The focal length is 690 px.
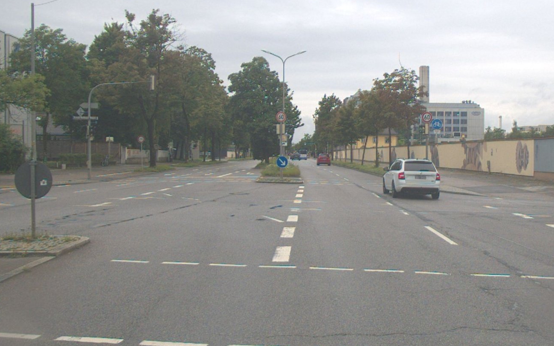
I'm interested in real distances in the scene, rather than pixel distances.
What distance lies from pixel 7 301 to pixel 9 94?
33.9 m

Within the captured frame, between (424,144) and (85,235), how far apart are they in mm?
59152

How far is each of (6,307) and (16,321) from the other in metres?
0.64

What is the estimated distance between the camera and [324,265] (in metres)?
9.79

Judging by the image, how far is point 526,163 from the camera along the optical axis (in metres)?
38.8

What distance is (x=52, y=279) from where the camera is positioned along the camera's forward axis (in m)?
8.38

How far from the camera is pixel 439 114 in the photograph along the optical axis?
38.8 m

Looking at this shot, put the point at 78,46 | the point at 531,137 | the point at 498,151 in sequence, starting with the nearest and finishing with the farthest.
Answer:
the point at 531,137, the point at 498,151, the point at 78,46

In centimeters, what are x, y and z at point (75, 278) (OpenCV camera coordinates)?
(-238, 120, 844)

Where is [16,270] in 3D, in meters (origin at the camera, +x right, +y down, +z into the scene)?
(-3.22, 1.15, 8.88)

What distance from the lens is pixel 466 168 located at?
172ft

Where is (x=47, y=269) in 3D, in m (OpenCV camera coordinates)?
(-2.88, 1.16, 9.01)

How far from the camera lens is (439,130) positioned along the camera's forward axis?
38925 millimetres

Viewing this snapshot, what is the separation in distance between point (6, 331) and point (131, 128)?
2963 inches

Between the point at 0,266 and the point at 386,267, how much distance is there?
513cm

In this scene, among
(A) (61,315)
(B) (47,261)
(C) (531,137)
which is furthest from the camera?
(C) (531,137)

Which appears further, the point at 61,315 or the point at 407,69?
the point at 407,69

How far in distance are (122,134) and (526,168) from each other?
171 ft

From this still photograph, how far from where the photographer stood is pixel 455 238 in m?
12.7

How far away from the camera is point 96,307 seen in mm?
7030

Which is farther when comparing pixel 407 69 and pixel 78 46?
pixel 78 46

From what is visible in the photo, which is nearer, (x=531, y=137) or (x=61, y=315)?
(x=61, y=315)

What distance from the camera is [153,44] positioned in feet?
205
